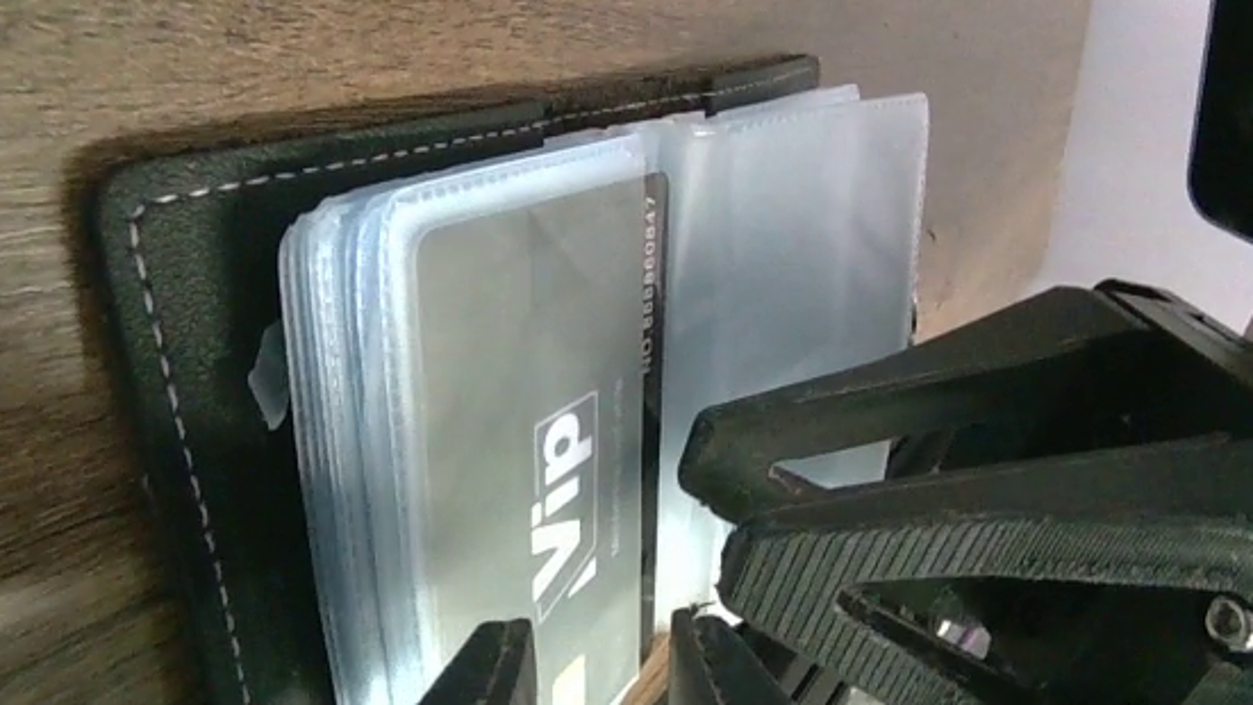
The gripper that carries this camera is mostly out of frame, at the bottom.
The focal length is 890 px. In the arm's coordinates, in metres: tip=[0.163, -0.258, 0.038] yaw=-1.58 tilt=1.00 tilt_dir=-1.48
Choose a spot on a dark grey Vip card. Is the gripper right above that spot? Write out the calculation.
Dark grey Vip card: at (521, 385)
Going straight down, the gripper lands at: (453, 606)
Offset right in the picture: about 0.014 m
Offset up in the picture: about 0.024 m
Picture right, in the arm's axes = (cos(yaw), sin(yaw)) = (cos(-1.58), sin(-1.58)) = (-0.009, -1.000)
Picture up, in the arm's axes = (-sin(yaw), cos(yaw)) = (1.000, -0.009)
Move = offset right * picture right + offset up * picture up = 0.014 * (-0.009, -1.000) + 0.024 * (1.000, -0.009) = (0.024, -0.014) m
New position = tip + move = (0.163, -0.258) + (0.024, -0.014) = (0.187, -0.272) m
Distance to move = sqrt(0.024^2 + (-0.014)^2) = 0.028 m
Lined up (within 0.02 m)? 0.028 >= 0.02, so no
